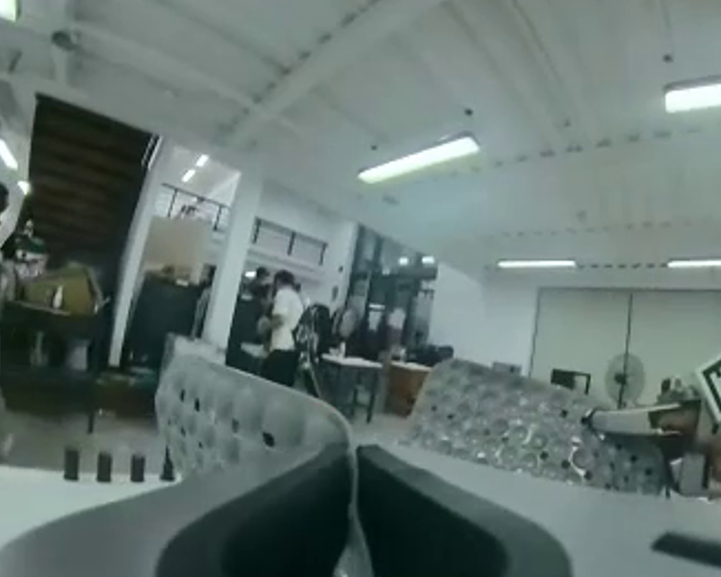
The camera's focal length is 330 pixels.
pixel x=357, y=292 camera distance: 566cm.
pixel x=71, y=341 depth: 225cm.
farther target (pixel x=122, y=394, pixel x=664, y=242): Pixel x=664, y=242.
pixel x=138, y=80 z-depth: 233cm.
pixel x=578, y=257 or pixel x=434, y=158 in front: Pixel x=434, y=158.
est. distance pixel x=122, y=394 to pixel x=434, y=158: 343cm.
